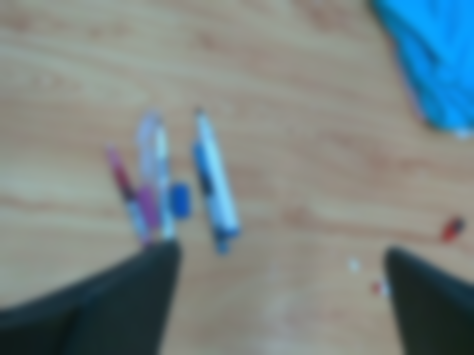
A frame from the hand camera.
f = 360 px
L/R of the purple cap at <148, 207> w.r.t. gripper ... left
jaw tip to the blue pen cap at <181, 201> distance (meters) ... 0.216
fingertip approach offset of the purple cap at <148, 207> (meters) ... 0.128
